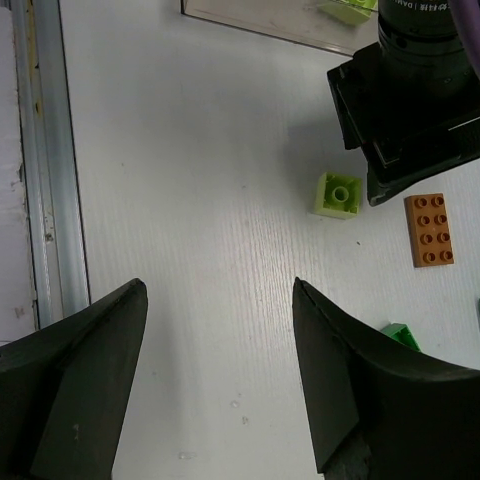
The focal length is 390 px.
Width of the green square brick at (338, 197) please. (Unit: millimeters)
~36mm
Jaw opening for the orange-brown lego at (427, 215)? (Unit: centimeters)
~3.4cm
